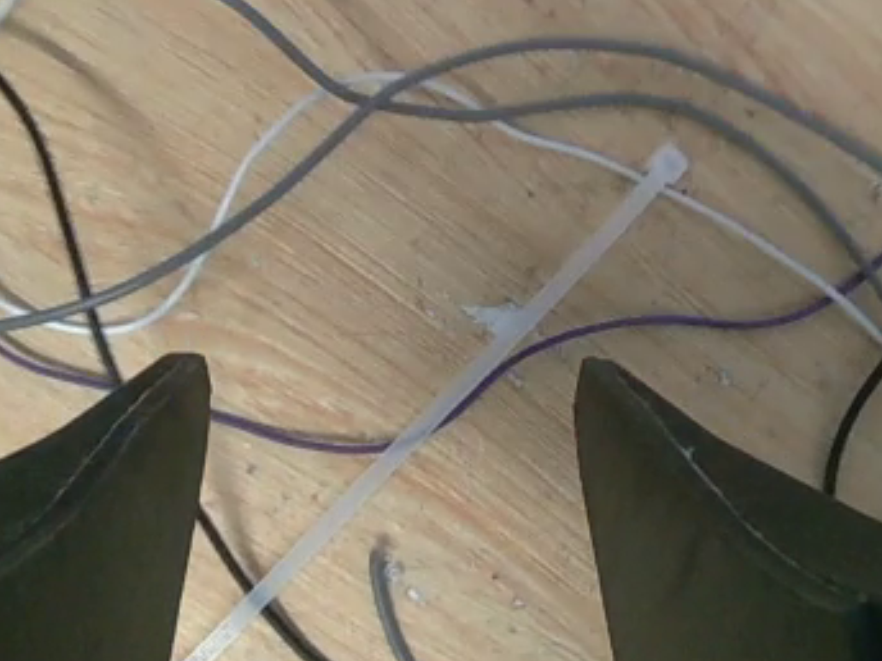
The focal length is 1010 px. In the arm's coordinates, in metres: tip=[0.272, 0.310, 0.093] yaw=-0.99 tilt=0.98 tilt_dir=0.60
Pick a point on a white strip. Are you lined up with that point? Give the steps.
White strip: pixel (667, 162)
Where the gripper would land if it went straight down: (409, 375)
Gap right in the picture ~ 0.062 m
Gap up in the picture ~ 0.050 m
Picture right, in the arm's axes = (cos(yaw), sin(yaw)) = (cos(-0.99), sin(-0.99)) = (0.549, -0.836)
Picture up, in the arm's axes = (-sin(yaw), cos(yaw)) = (0.836, 0.549)
Move = gap right * picture right + gap up * picture up = 0.062 * (0.549, -0.836) + 0.050 * (0.836, 0.549) = (0.076, -0.024) m
Target = tip + move = (0.272, 0.310) + (0.076, -0.024) = (0.348, 0.286) m
Distance to move = sqrt(0.076**2 + (-0.024)**2) = 0.080 m
Lined up (within 0.02 m)? 0.080 >= 0.02, so no
